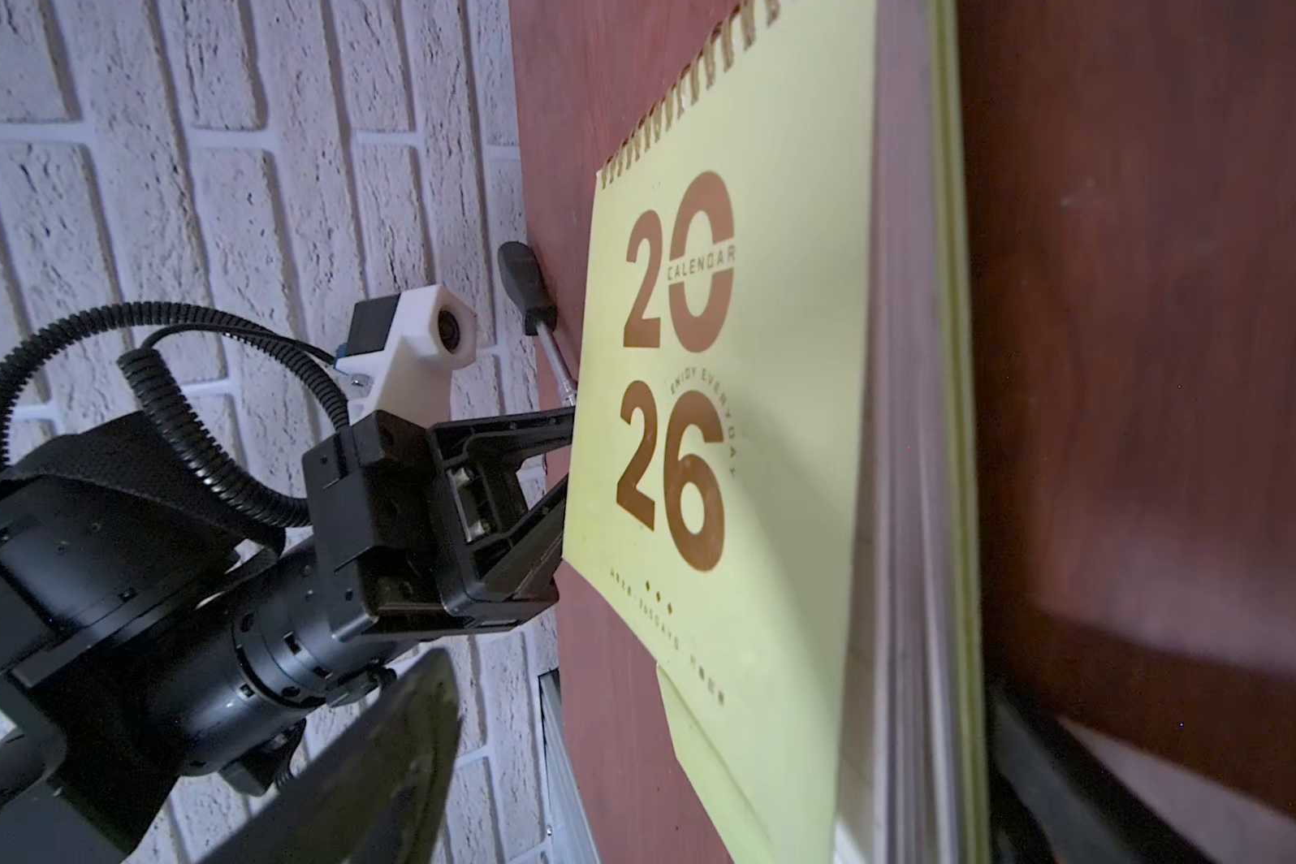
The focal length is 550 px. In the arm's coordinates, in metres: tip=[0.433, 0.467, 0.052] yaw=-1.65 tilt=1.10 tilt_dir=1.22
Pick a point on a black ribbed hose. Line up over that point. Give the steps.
Black ribbed hose: at (250, 496)
Where the gripper would land: (739, 668)
Offset right in the picture ≈ -0.172 m
Offset up in the picture ≈ -0.019 m (measured parallel to the ground, though from here the point appears above the landing spot)
Picture right, in the arm's axes = (cos(yaw), sin(yaw)) = (cos(-1.65), sin(-1.65)) = (-0.079, -0.997)
Picture up, in the arm's axes = (-sin(yaw), cos(yaw)) = (0.997, -0.079)
Move = offset right × picture right + offset up × picture up = -0.172 × (-0.079, -0.997) + (-0.019) × (0.997, -0.079) = (-0.005, 0.173) m
Target = tip + move = (0.433, 0.467) + (-0.005, 0.173) = (0.428, 0.640) m
Distance to move = √((-0.005)² + 0.173²) = 0.173 m
Lined up before the move (within 0.02 m)? 0.173 ≥ 0.02, so no
